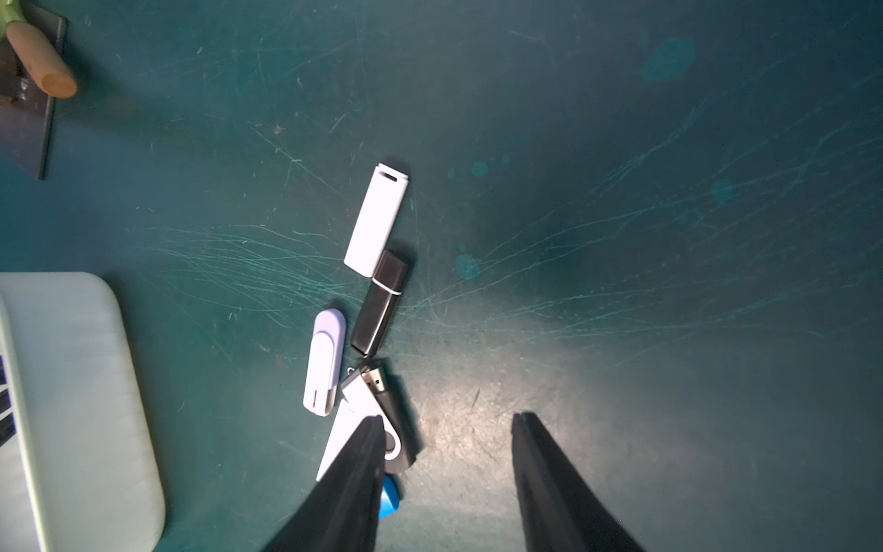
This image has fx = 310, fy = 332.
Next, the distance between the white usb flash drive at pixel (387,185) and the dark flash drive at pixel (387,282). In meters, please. approx. 0.050 meters
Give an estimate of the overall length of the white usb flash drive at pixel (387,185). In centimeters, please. approx. 5.8 centimeters
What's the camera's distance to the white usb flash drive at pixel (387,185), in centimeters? approx. 17.0 centimeters
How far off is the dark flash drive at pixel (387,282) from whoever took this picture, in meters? approx. 0.169 meters
